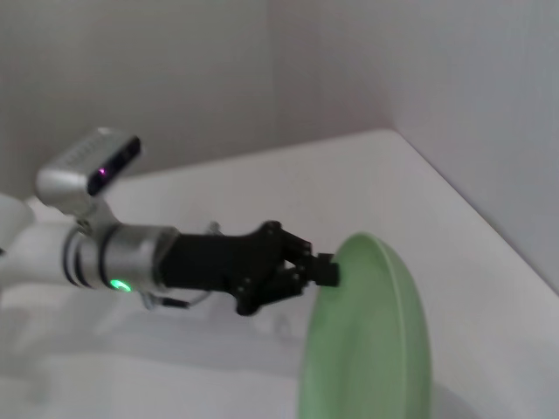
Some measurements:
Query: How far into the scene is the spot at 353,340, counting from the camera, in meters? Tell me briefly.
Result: Roughly 0.39 m from the viewpoint.
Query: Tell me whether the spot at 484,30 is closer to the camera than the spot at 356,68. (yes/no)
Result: Yes.
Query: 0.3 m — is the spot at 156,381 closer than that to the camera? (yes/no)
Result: No.
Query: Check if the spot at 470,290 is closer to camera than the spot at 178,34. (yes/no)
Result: Yes.
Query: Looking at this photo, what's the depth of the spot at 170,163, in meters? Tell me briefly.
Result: Depth: 1.17 m.
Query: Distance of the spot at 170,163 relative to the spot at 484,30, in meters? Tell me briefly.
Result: About 0.76 m.
